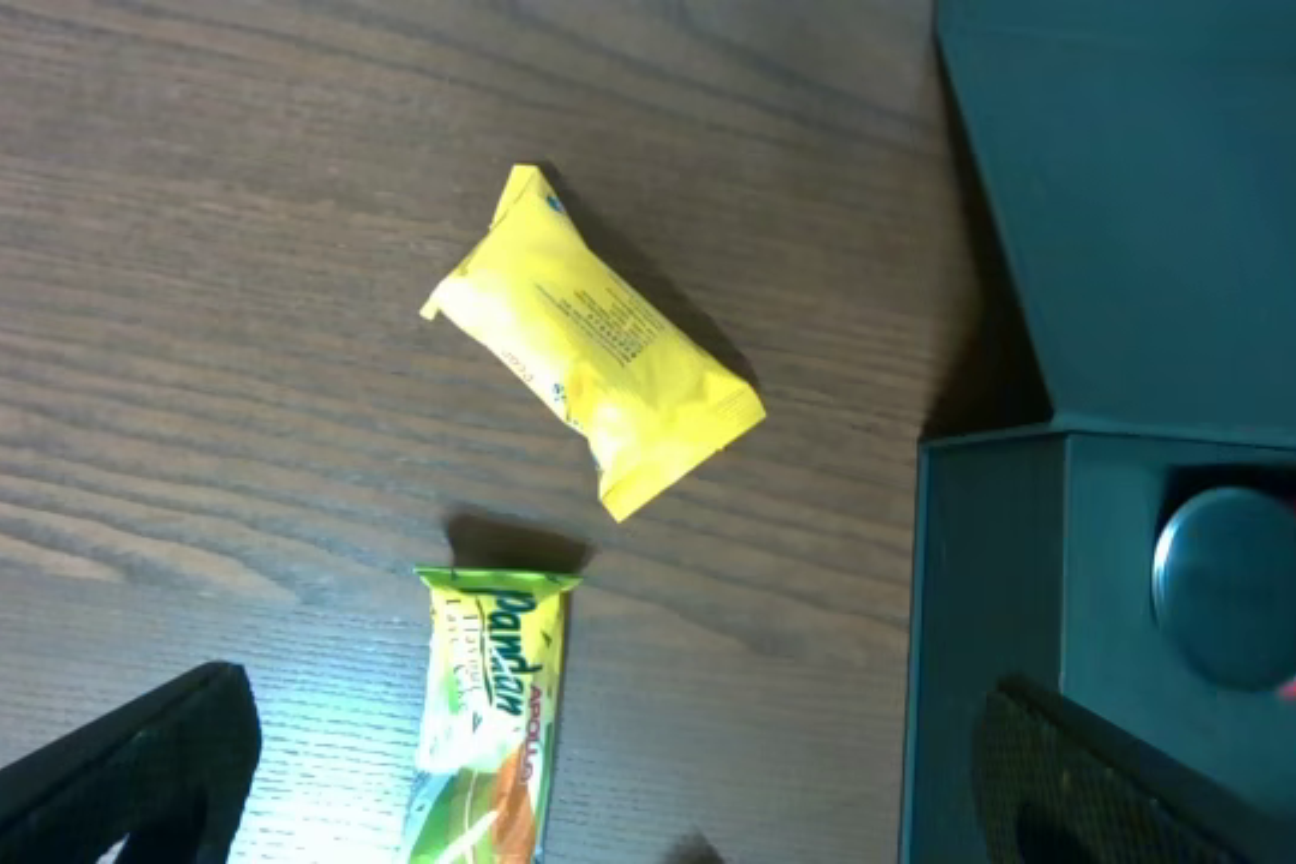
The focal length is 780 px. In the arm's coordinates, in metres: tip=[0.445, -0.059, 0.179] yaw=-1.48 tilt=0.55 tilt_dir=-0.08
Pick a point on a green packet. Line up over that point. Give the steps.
Green packet: at (498, 608)
Spot straight below the gripper: (553, 575)
Offset right in the image ≈ -0.019 m
Offset up in the image ≈ -0.009 m
Image right, in the arm's axes = (cos(yaw), sin(yaw)) = (cos(-1.48), sin(-1.48)) = (0.091, -0.996)
Image up, in the arm's axes = (-sin(yaw), cos(yaw)) = (0.996, 0.091)
Move = offset right × image right + offset up × image up = -0.019 × (0.091, -0.996) + (-0.009) × (0.996, 0.091) = (-0.011, 0.018) m
Goal = tip + move = (0.445, -0.059) + (-0.011, 0.018) = (0.434, -0.041) m
Distance to move = √((-0.011)² + 0.018²) = 0.021 m
Lined up to begin with (within 0.02 m)? 0.021 ≥ 0.02, so no
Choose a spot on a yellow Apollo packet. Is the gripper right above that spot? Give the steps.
Yellow Apollo packet: at (658, 406)
Spot straight below the gripper: (553, 575)
Offset right in the image ≈ 0.032 m
Offset up in the image ≈ 0.056 m
Image right, in the arm's axes = (cos(yaw), sin(yaw)) = (cos(-1.48), sin(-1.48)) = (0.091, -0.996)
Image up, in the arm's axes = (-sin(yaw), cos(yaw)) = (0.996, 0.091)
Move = offset right × image right + offset up × image up = 0.032 × (0.091, -0.996) + 0.056 × (0.996, 0.091) = (0.059, -0.027) m
Goal = tip + move = (0.445, -0.059) + (0.059, -0.027) = (0.504, -0.086) m
Distance to move = √(0.059² + (-0.027)²) = 0.065 m
Lined up (within 0.02 m)? 0.065 ≥ 0.02, so no
